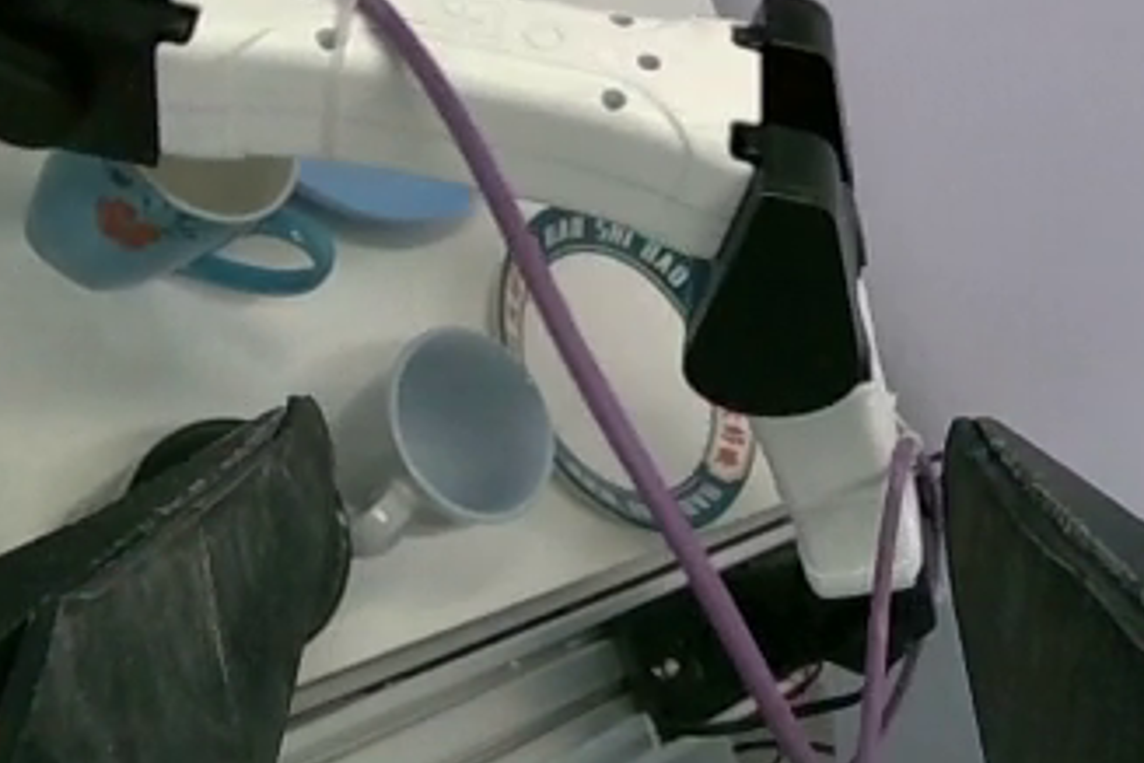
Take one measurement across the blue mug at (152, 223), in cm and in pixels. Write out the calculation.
Actual size ≈ 12.2 cm
Opposite edges: (26, 219), (326, 229)
Size in pixels = √((326 - 26)² + (229 - 219)²) = 300 px
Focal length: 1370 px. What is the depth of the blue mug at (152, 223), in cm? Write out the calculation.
Depth = focal length · actual size / size in pixels = 1370 · 12.2 / 300 = 55.7 cm
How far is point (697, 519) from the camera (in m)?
0.775
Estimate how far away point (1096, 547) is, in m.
0.103
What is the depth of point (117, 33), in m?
0.375
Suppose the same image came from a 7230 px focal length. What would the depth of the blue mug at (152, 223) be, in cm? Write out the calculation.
Depth = focal length · actual size / size in pixels = 7230 · 12.2 / 300 = 294.0 cm
